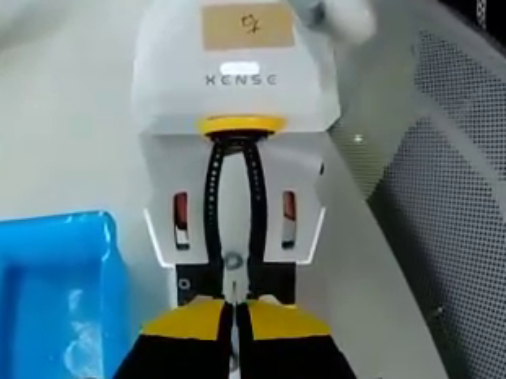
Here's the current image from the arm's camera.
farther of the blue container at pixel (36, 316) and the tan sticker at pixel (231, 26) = the blue container
